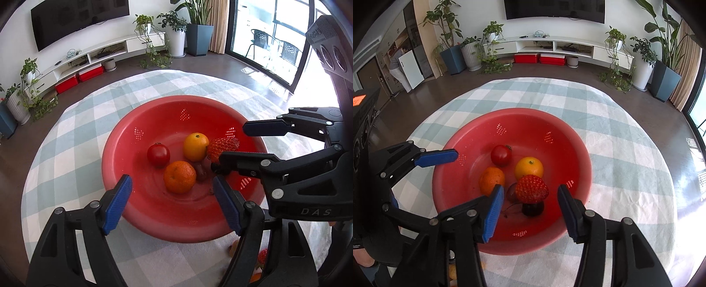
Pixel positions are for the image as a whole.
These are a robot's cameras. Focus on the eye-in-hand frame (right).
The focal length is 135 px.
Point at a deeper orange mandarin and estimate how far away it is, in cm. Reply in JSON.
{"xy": [491, 180], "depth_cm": 16.5}
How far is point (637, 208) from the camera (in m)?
0.148
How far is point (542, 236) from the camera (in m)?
0.102
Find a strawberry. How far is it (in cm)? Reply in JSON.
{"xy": [531, 192], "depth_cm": 12.8}
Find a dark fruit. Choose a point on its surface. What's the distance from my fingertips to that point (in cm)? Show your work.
Where the fingertips would meet: at (531, 190), depth ≈ 12.9 cm
Dark fruit: at (532, 209), depth ≈ 15.0 cm
Ahead = object depth - fingertip depth = 15.0 - 12.9 = 2.1 cm
Right of the fingertips ≈ 0.3 cm
Down from the fingertips ≈ 2.9 cm
Total distance = √(ahead² + right² + down²) = √(2.1² + 0.3² + 2.9²) = 3.6 cm
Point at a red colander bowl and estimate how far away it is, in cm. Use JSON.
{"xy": [574, 155], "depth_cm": 15.7}
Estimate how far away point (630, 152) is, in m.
0.206
